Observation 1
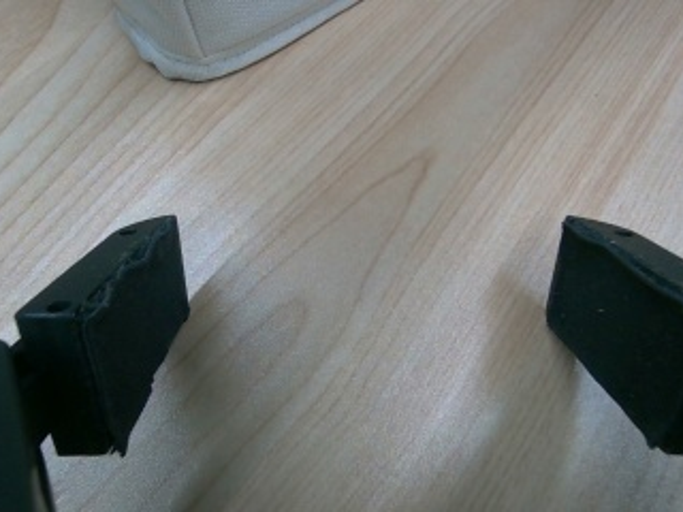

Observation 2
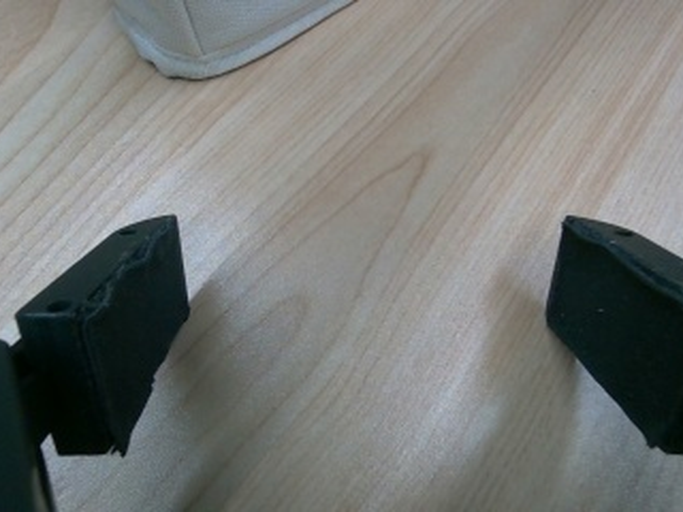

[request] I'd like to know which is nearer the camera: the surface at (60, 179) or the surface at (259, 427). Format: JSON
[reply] {"result": "surface at (259, 427)"}
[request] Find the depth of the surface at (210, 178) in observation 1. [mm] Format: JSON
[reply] {"result_mm": 116}
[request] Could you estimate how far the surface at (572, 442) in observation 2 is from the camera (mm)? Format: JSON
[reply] {"result_mm": 92}
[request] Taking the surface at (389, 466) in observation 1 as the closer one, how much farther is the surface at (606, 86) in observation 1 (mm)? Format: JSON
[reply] {"result_mm": 41}
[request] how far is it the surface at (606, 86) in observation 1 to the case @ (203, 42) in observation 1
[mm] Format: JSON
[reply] {"result_mm": 111}
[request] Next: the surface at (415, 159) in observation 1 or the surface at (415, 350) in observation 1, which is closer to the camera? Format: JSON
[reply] {"result": "surface at (415, 350) in observation 1"}
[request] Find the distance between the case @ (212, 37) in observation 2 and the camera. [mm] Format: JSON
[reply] {"result_mm": 119}
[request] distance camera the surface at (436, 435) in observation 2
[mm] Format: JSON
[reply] {"result_mm": 92}
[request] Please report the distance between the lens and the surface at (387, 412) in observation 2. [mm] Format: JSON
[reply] {"result_mm": 94}
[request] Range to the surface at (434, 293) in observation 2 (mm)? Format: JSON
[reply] {"result_mm": 105}
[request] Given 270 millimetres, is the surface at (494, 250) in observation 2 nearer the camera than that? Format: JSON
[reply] {"result": true}
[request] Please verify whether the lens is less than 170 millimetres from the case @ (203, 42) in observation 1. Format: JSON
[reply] {"result": true}
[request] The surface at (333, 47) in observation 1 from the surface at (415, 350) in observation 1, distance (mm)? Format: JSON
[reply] {"result_mm": 90}
